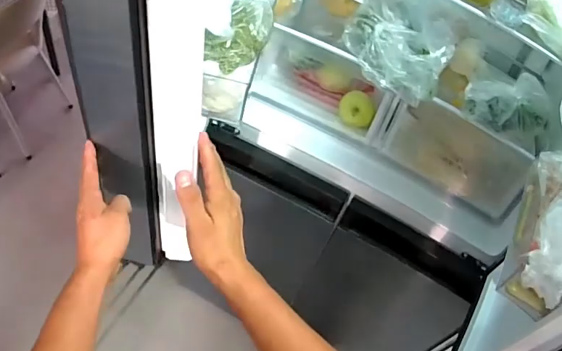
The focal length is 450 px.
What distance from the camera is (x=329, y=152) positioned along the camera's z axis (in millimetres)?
976

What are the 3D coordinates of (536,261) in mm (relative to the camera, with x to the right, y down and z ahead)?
(273, 77, 407)

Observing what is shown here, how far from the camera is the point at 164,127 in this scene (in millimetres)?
514

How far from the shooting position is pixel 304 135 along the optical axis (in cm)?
98.7

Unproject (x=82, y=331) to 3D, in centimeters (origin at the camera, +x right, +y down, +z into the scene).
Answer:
(-20.0, 15.9, 40.2)

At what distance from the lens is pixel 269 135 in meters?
0.995

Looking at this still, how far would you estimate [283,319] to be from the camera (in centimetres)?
43.6

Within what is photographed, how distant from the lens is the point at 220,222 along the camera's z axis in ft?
1.533

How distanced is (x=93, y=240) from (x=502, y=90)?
73.3cm

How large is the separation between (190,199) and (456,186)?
66.2cm

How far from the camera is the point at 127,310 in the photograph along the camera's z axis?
1461 mm

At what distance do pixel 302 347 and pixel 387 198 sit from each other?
58.9cm

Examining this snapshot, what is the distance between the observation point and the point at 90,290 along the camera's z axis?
0.430 m

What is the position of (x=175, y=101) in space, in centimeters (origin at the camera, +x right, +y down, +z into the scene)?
(-11.5, -8.3, 48.4)

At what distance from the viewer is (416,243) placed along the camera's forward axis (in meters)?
0.960

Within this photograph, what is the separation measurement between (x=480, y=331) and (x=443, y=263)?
0.239m
